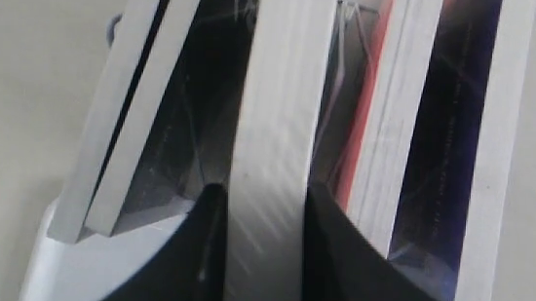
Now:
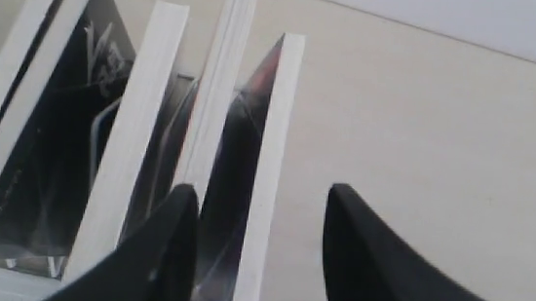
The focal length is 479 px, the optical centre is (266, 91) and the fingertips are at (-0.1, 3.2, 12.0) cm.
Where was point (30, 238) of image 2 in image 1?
[186, 183]
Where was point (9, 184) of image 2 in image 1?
[159, 143]
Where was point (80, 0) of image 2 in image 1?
out of view
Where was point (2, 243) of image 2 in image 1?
[156, 206]
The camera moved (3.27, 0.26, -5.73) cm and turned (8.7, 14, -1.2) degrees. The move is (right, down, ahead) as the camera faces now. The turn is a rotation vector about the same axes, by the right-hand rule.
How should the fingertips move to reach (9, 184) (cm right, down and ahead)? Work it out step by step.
Same point in image 1: (159, 143)
Lens distortion: small
Without the rotation = (159, 143) rotated by (-8.7, -14, 1.2) degrees = (18, 223)
Disparity in y = 223 - 184 = 39 px
Pixels from centre = 223 - 91 = 132 px
Depth = (focal length * move down - pixels from centre * move ahead) / disparity = (479 * 0.26 - 132 * (-5.73)) / 39 = (124.54 - (-756.36)) / 39 = 880.9 / 39 = 22.6 cm
Right of the camera = (x - centre x) * depth / focal length = (9 - 266) * 22.6 / 479 = -12.1 cm
Down from the camera = (y - centre y) * depth / focal length = (184 - 91) * 22.6 / 479 = 4.4 cm
Offset = (right, down, depth) - fingertips = (-12.1, 4.4, 22.6) - (-0.1, 3.2, 12.0) = (-12.0, 1.2, 10.6) cm
If I closed now, would that point be between the fingertips? no
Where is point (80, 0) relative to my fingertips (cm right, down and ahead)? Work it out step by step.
Same point in image 1: out of view, so can't triangulate
Estimated depth: about 24.2 cm
Right of the camera = (x - centre x) * depth / focal length = (80 - 266) * 24.2 / 479 = -9.4 cm
Down from the camera = (y - centre y) * depth / focal length = (0 - 91) * 24.2 / 479 = -4.6 cm
Offset = (right, down, depth) - fingertips = (-9.4, -4.6, 24.2) - (-0.1, 3.2, 12.0) = (-9.3, -7.8, 12.2) cm
If I closed now, would that point be between the fingertips? no
